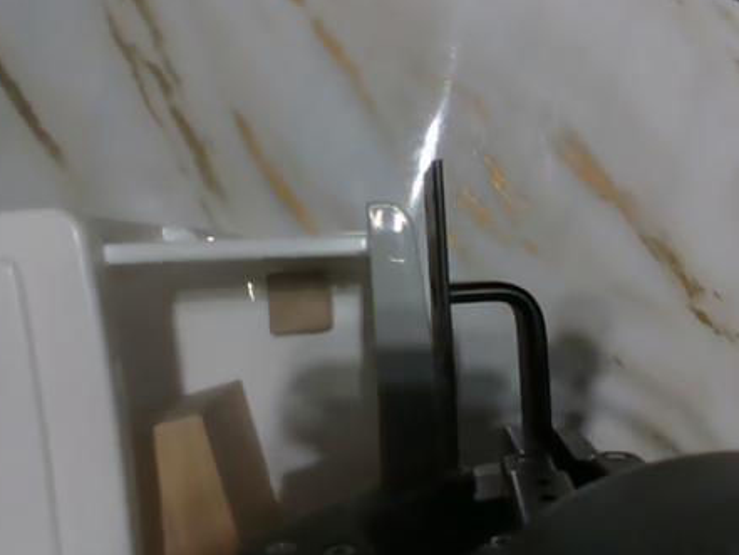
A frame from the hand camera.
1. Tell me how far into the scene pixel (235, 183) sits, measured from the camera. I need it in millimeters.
Approximately 370 millimeters.
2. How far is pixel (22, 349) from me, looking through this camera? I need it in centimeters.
17.2 centimeters or so.
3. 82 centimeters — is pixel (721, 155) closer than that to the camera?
yes
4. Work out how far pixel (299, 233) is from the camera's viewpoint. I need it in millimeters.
369 millimeters from the camera.
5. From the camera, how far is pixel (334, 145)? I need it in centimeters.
Estimated at 36.8 centimeters.
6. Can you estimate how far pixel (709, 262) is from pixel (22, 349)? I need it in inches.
About 12.3 inches apart.
